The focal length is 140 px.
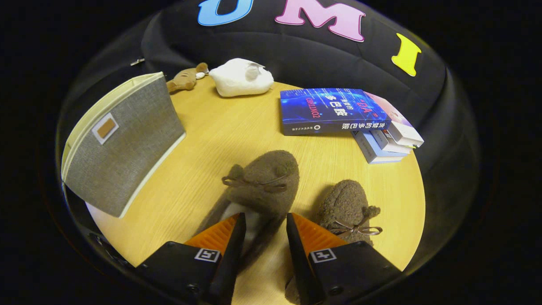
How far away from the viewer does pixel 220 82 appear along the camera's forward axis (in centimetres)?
33.4

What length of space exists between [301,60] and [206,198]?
633 millimetres

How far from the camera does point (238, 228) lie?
0.342ft

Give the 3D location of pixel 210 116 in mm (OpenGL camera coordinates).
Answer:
(-155, 108, -341)

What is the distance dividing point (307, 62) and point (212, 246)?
67.3 centimetres

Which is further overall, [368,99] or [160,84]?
[368,99]

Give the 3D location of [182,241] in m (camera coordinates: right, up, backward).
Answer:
(-0.134, -0.151, -0.148)

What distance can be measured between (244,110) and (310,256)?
38.1 cm

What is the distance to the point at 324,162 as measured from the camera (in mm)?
278

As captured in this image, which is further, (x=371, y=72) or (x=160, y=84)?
(x=371, y=72)

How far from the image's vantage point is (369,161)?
11.24 inches

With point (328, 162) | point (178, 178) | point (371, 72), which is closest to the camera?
point (178, 178)

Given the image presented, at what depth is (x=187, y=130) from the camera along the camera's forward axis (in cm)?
30.0

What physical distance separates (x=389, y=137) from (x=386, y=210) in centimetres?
20.0

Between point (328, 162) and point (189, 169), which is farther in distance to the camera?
point (328, 162)

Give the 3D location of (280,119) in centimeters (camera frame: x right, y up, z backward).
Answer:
(2.3, 9.5, -35.4)

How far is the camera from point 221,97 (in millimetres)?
409

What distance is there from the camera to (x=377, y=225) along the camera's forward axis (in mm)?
186

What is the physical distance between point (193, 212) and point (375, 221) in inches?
12.81

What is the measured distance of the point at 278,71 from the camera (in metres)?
0.545

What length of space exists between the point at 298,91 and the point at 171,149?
36.3cm

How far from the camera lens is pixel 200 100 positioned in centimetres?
39.1

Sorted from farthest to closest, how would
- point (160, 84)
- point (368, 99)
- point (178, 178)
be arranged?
1. point (368, 99)
2. point (178, 178)
3. point (160, 84)
